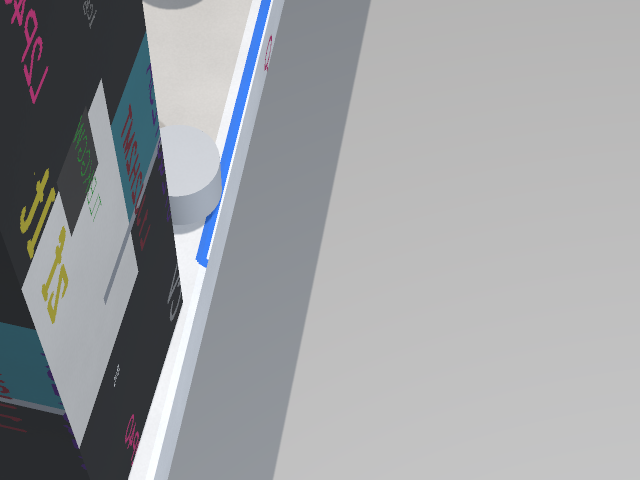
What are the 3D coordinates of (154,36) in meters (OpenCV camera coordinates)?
(-0.056, -0.069, 0.460)

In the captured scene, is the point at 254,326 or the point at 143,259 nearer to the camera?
the point at 143,259

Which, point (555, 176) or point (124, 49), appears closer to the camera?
point (124, 49)

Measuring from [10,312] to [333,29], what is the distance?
3.902 ft

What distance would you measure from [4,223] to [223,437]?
98.5 centimetres

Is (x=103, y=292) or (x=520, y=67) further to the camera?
(x=520, y=67)

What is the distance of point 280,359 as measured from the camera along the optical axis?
4.049 feet

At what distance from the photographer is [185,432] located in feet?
3.928

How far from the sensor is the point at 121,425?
35.8 cm

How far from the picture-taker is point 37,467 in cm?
33.6

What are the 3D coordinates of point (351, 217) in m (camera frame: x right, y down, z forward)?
(0.030, -0.022, 1.309)

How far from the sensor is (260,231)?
1.299m

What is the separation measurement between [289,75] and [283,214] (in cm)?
16.5

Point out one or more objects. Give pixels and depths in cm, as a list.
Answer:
- cap [191, 173]: 41.3 cm

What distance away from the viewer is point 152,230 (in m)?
0.345

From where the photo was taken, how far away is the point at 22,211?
23.6 cm

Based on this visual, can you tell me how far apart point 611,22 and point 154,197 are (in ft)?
3.836

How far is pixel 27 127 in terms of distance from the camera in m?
0.229
